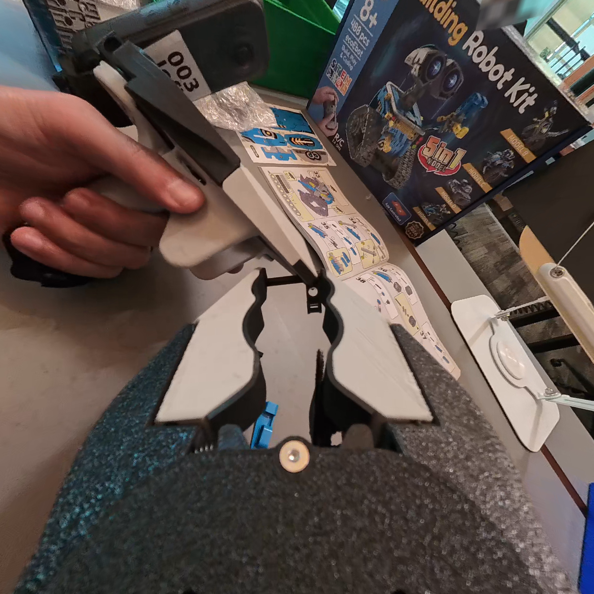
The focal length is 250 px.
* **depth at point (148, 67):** 4 inches
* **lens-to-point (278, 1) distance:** 19 inches
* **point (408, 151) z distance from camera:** 15 inches
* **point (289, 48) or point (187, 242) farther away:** point (289, 48)
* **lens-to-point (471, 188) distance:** 13 inches
